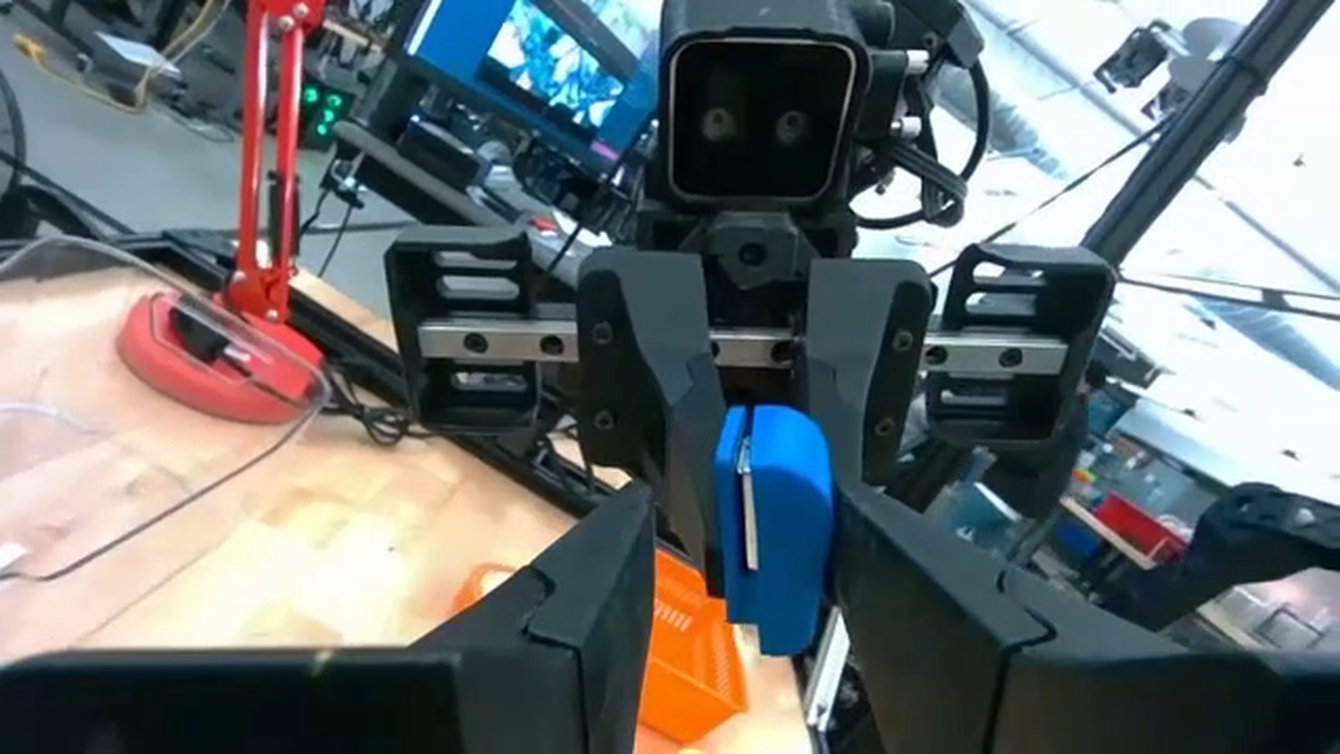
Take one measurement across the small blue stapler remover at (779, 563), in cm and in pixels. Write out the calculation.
Physical span ≈ 4.1 cm
Edge pixels: (765, 406), (788, 655)
Span in the image = sqrt((788 - 765)^2 + (655 - 406)^2) = 250 px
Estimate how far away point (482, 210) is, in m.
0.956
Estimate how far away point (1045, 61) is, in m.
3.601
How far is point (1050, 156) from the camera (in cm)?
369.6
